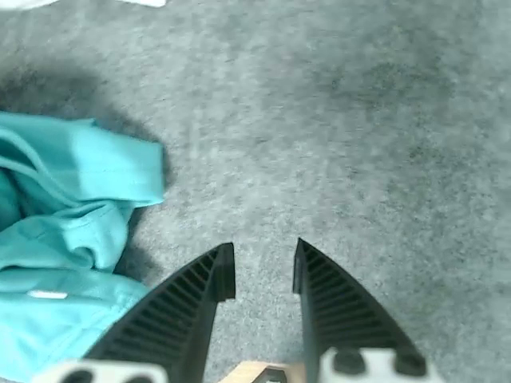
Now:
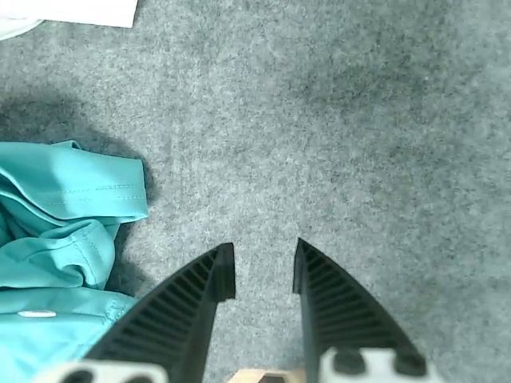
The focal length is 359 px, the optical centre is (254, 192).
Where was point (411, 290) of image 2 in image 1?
[419, 291]
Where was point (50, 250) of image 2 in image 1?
[63, 231]
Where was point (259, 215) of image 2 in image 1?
[274, 207]
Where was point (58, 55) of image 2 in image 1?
[84, 29]
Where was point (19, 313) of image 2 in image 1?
[28, 293]
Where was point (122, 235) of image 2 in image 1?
[134, 220]
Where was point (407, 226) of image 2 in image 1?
[421, 227]
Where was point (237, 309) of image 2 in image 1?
[244, 300]
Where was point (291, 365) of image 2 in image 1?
[294, 359]
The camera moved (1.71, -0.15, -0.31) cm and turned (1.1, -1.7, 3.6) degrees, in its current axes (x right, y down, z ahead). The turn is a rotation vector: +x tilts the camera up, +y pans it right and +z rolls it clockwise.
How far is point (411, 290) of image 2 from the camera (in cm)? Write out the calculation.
Match in image 1: (419, 291)
Lens distortion: small
Corrected for the turn = (419, 291) rotated by (-1.1, 1.7, -3.6) degrees = (439, 289)
Parallax in x = 439 - 411 = 28 px
Pixels from centre = 439 - 254 = 185 px
Depth = (focal length * move right - pixels from centre * move ahead) / parallax = (359 * 1.71 - 185 * (-0.31)) / 28 = (613.89 - (-57.35)) / 28 = 671.24 / 28 = 24.0 cm
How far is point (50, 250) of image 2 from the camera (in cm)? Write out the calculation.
Match in image 1: (63, 231)
Lens distortion: small
Corrected for the turn = (63, 231) rotated by (-1.1, 1.7, -3.6) degrees = (79, 249)
Parallax in x = 79 - 50 = 29 px
Pixels from centre = 79 - 254 = -175 px
Depth = (focal length * move right - pixels from centre * move ahead) / parallax = (359 * 1.71 - (-175) * (-0.31)) / 29 = (613.89 - 54.25) / 29 = 559.64 / 29 = 19.3 cm
